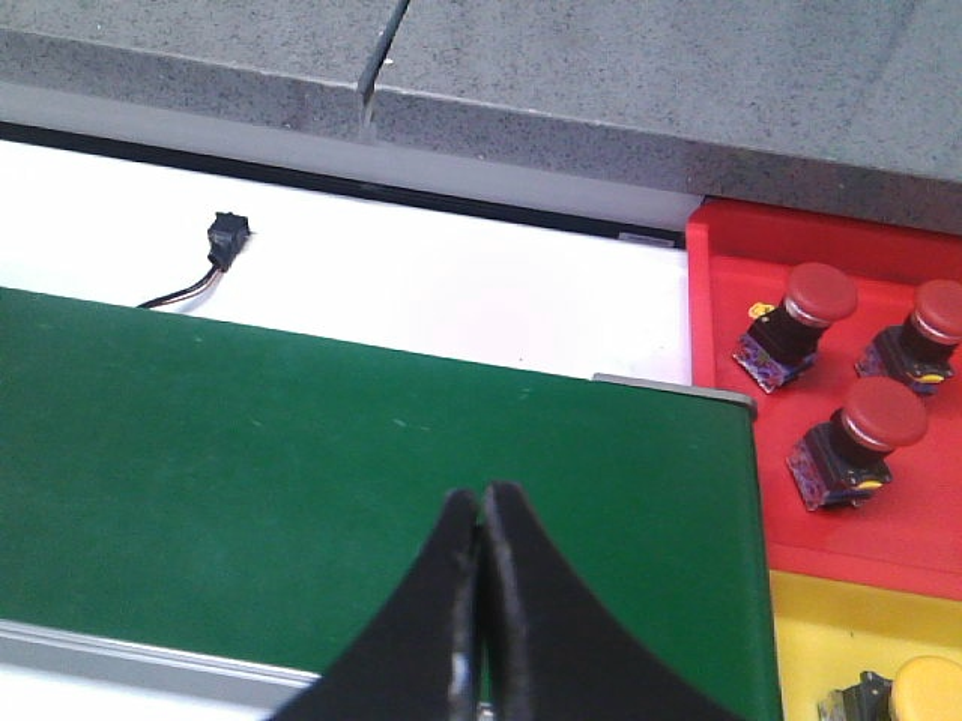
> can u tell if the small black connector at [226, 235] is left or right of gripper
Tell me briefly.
Left, that's it.
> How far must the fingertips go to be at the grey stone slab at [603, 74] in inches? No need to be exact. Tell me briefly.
roughly 16 inches
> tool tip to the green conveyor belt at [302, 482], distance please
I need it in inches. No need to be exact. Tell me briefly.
8 inches.
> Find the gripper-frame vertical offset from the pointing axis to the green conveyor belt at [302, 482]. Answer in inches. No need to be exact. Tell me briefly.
It's 4 inches down in the gripper's frame.
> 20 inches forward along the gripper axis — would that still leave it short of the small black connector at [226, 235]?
No.
